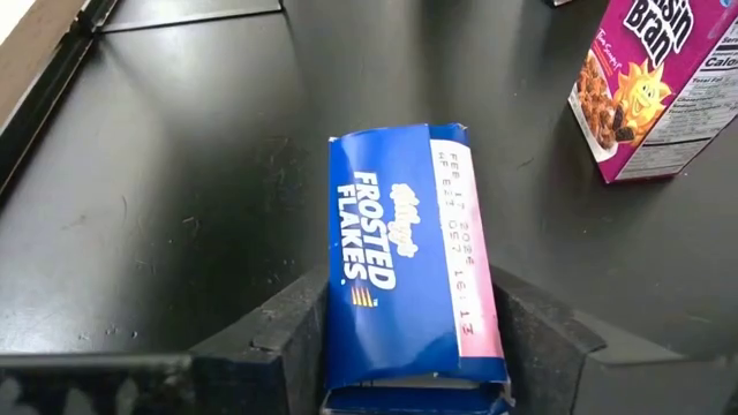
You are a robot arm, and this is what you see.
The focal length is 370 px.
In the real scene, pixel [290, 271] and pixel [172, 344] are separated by 7.6 cm, point to point.
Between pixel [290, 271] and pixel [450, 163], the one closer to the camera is pixel [450, 163].
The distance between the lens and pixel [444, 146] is 9.6 cm.
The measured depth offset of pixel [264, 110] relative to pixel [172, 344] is 8.1 cm.
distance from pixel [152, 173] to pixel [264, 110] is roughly 9.4 cm
